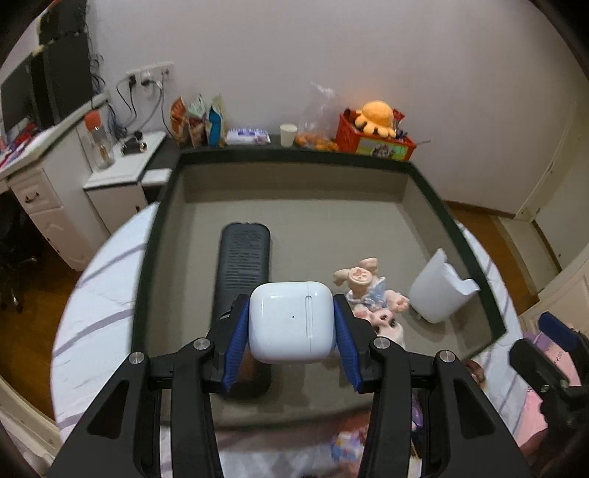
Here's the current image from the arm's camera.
Prompt: Find the distance between pixel (373, 104) and the camera. Use cm.
Response: approximately 78.5cm

Prompt: How far are pixel (421, 318) and the dark-rimmed pink box located at (147, 265) from each other in cm?
Response: approximately 23.2cm

Prompt: Can you estimate how far pixel (369, 144) is from the white earbud case located at (293, 322) in cm?
Response: approximately 92.9cm

Prompt: Does the camera see the white earbud case located at (293, 322) at a greater distance than the dark-rimmed pink box located at (147, 265)?
Response: no

Prompt: Report the depth value at pixel (369, 144). Use cm.
Response: approximately 84.5cm

Prompt: Pixel (421, 318) vs pixel (385, 264): is the first one farther from the camera?
Response: no

Prompt: Range to pixel (476, 308) in cm?
Response: approximately 15.6cm

